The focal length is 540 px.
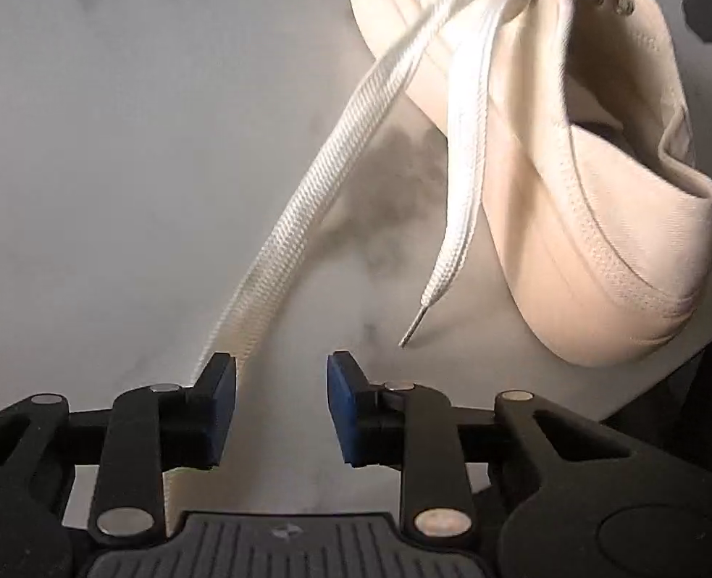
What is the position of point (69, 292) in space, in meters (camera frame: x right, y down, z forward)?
(-0.105, 0.003, 0.181)

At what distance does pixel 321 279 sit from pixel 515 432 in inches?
4.77

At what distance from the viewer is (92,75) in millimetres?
222

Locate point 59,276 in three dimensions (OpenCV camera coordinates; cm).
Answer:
(-11.1, -0.3, 18.3)

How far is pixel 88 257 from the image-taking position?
18.8 centimetres

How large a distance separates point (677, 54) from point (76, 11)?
402 millimetres

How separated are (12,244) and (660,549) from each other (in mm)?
222

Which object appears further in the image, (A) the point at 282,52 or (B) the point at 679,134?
(A) the point at 282,52

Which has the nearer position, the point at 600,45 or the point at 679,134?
the point at 679,134

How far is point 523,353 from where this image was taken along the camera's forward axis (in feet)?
0.671

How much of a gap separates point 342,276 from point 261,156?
0.063 m

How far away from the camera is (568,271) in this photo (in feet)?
0.562

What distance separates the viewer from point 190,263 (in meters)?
0.195

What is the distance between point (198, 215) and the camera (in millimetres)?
203

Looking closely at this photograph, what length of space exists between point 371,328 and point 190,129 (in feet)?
0.376

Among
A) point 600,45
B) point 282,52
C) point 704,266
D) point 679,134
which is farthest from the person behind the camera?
point 282,52

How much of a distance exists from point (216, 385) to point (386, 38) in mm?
180

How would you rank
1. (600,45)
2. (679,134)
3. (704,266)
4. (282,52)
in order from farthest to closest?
(282,52), (600,45), (679,134), (704,266)

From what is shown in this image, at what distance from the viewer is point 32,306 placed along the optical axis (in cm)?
17.6

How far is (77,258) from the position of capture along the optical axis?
0.187 m

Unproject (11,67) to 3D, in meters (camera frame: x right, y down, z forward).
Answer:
(-0.172, -0.110, 0.216)

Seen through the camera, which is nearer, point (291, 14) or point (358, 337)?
point (358, 337)

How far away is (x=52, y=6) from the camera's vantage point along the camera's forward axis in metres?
0.237
